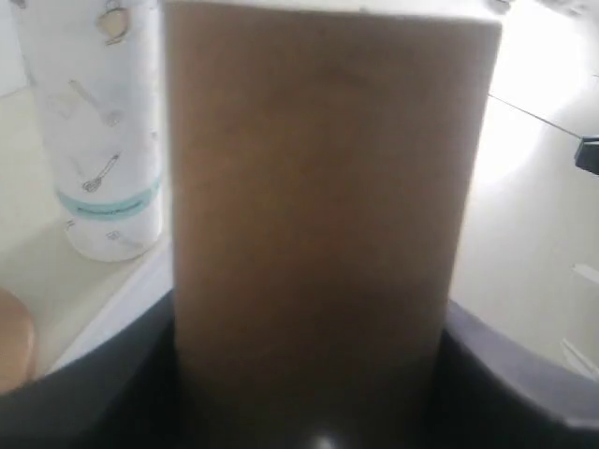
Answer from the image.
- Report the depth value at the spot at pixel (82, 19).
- 249 millimeters
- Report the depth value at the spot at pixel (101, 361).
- 75 millimeters
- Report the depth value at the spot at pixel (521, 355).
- 78 millimeters
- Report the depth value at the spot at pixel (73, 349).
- 344 millimeters
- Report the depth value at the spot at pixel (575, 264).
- 503 millimeters
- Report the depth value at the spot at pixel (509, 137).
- 659 millimeters
